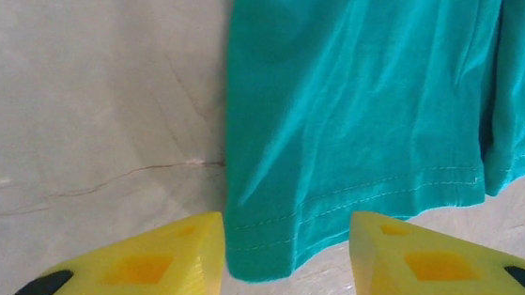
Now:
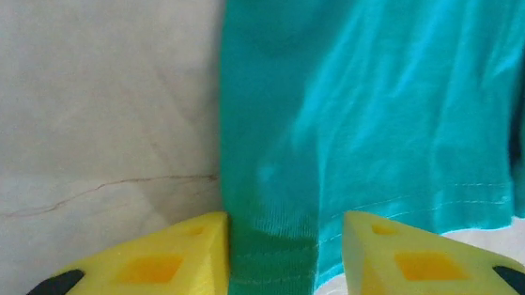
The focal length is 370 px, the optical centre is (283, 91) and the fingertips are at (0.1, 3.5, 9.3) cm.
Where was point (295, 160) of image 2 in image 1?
[289, 149]
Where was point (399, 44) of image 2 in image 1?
[379, 47]
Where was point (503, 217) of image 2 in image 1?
[476, 195]
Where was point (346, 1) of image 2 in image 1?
[330, 14]
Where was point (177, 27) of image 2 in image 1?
[192, 38]
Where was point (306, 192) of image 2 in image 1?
[299, 176]
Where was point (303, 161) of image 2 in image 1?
[296, 149]
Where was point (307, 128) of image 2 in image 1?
[300, 121]
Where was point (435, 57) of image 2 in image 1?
[412, 57]
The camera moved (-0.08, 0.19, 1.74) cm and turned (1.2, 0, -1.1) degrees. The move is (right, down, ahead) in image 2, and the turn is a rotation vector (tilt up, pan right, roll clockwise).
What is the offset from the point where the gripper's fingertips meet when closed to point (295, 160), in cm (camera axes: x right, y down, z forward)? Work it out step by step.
In image 1: (289, 149)
Lens distortion: small
With the camera's turn undone = (289, 149) rotated by (-1.2, 0, 1.1) degrees = (288, 157)
Disparity in x = 288 - 295 = -7 px, too small to triangulate
Estimated depth ≈ 9.1 cm
Right of the camera = (x - centre x) × depth / focal length = (295 - 283) × 9.1 / 370 = 0.3 cm
Down from the camera = (y - centre y) × depth / focal length = (160 - 91) × 9.1 / 370 = 1.7 cm
Offset = (right, down, depth) - fingertips = (0.3, 1.7, 9.1) - (0.1, 3.5, 9.3) = (0.2, -1.8, -0.2) cm
Between the fingers? maybe
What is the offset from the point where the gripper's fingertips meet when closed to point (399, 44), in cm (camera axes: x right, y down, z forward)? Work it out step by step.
In image 1: (379, 47)
Lens distortion: small
With the camera's turn undone = (379, 47) rotated by (-1.2, 0, 1.1) degrees = (380, 57)
Disparity in x = 380 - 399 = -19 px
Pixels from centre = 380 - 283 = 97 px
Depth = (focal length × move right - pixels from centre × move ahead) / disparity = (370 × (-0.08) - 97 × 1.74) / (-19) = (-29.6 - 168.78) / (-19) = -198.38 / (-19) = 10.4 cm
Right of the camera = (x - centre x) × depth / focal length = (399 - 283) × 10.4 / 370 = 3.3 cm
Down from the camera = (y - centre y) × depth / focal length = (44 - 91) × 10.4 / 370 = -1.3 cm
Offset = (right, down, depth) - fingertips = (3.3, -1.3, 10.4) - (0.1, 3.5, 9.3) = (3.2, -4.8, 1.1) cm
Between the fingers? no
